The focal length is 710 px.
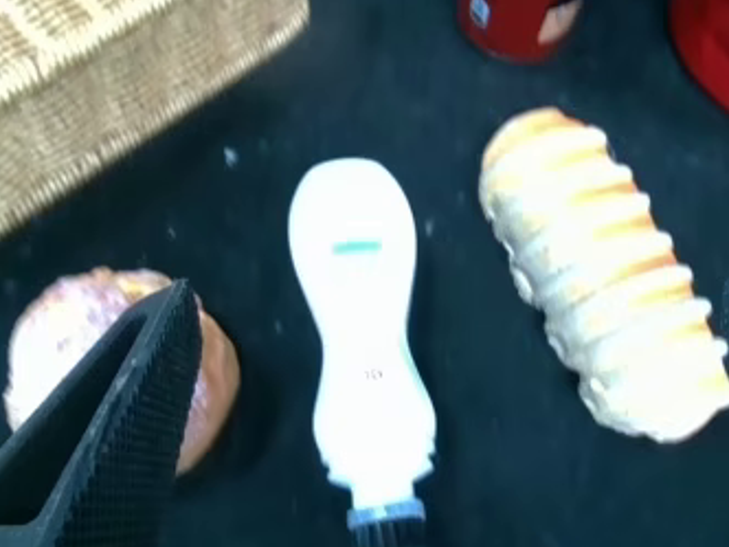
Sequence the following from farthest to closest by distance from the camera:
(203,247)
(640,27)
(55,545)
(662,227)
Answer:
(640,27) → (662,227) → (203,247) → (55,545)

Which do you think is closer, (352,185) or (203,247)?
(352,185)

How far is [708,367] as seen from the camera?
10.11 inches

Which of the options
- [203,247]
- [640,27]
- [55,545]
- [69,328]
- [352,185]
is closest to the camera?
[55,545]

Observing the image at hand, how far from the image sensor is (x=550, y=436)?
0.27 m

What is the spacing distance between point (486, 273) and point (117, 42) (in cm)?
16.8

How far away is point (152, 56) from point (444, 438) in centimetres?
18.7

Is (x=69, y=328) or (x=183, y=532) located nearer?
(x=69, y=328)

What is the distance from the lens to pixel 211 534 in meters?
0.25

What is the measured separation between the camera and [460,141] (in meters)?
0.33

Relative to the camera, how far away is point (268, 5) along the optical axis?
31.9 centimetres

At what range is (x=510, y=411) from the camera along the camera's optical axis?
276 millimetres

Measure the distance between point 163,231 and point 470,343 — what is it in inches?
5.30

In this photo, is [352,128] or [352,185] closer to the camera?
[352,185]

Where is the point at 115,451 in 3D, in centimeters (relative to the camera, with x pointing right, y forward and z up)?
(-3.2, 9.1, -2.3)

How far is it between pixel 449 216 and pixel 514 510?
0.13 metres

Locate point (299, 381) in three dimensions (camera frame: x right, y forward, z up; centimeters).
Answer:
(-2.5, 27.6, -4.2)

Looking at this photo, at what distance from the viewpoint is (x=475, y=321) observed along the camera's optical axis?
0.957 ft

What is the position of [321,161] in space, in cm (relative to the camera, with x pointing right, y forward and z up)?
(-1.8, 32.0, 4.9)

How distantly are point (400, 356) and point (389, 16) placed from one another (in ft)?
0.62

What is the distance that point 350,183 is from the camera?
0.28m

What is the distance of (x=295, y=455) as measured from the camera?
10.36 inches

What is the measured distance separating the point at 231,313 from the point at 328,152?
0.283 ft
